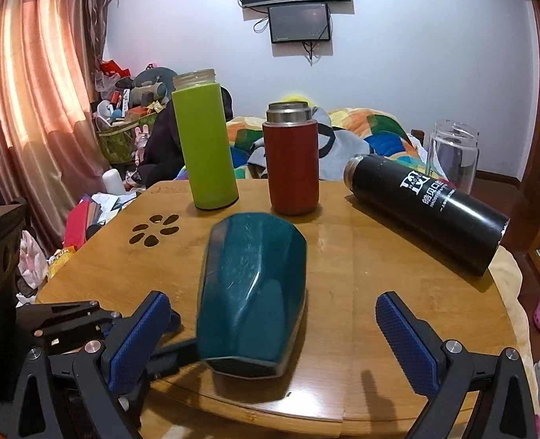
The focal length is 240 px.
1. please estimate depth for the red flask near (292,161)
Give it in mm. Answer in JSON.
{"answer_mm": 256}
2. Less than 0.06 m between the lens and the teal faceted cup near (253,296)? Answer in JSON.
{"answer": false}
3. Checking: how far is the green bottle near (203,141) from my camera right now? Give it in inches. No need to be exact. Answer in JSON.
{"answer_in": 11}
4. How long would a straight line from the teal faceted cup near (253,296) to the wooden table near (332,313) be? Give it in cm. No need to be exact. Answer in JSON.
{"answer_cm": 8}
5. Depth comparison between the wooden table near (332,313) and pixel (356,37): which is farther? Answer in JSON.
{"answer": "pixel (356,37)"}
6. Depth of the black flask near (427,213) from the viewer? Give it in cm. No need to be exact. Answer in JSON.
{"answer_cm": 20}
